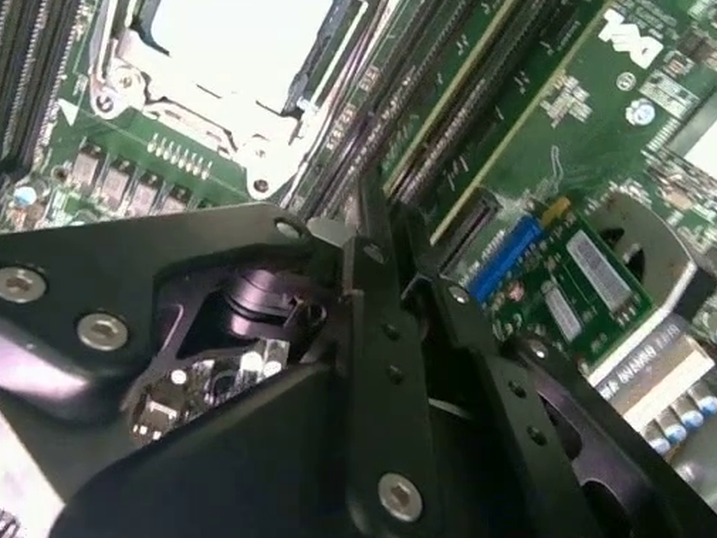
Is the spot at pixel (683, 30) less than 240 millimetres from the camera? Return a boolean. true
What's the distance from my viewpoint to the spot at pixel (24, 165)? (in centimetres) Maybe 18 centimetres.
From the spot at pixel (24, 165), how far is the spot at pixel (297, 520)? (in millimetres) Best guess: 173 millimetres.
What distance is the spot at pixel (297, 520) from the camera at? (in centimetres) 6 centimetres, roughly.
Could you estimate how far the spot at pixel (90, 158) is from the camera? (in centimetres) It's about 19 centimetres away.
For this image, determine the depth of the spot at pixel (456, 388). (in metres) Estimated at 0.11 metres.
